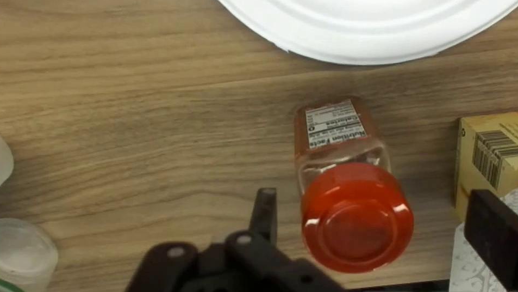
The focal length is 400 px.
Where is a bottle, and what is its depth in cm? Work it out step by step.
Location: (357, 219)
Edges: (302, 196), (392, 176)
Span in the image = √((392 − 302)² + (196 − 176)²) = 92 px
True span ≈ 3.6 cm
Distance = focal length × true span / span in the image = 400 × 3.6 / 92 = 15.7 cm
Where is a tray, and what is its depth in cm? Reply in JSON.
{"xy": [362, 45], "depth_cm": 21.0}
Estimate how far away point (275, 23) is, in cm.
20.6
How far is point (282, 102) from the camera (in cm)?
24.1
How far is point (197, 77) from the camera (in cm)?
23.3
